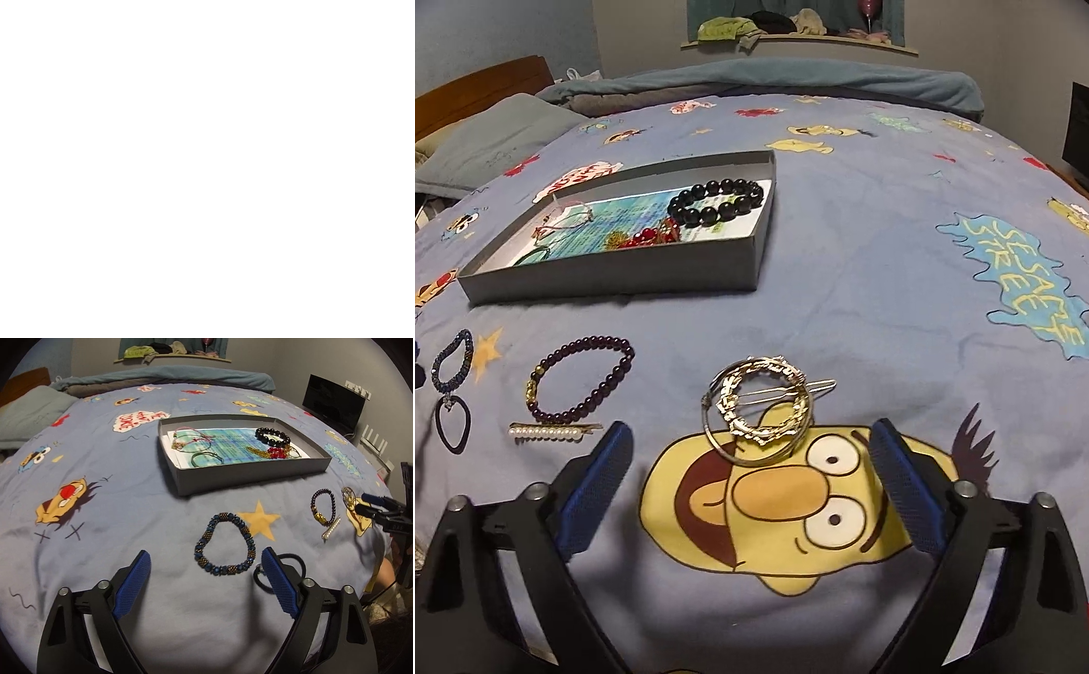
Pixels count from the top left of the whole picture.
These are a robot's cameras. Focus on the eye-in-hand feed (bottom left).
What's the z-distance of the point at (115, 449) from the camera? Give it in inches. 9.2in from the camera.
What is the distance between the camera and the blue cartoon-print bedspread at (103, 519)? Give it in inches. The camera is 5.3in from the blue cartoon-print bedspread at (103, 519).
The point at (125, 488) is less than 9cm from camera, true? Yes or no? no
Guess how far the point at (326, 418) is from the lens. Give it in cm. It's roughly 106.7cm from the lens.
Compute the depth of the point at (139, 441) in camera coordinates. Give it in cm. Looks like 25.5cm.
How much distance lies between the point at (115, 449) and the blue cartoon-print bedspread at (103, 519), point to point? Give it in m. It comes to 0.161m.
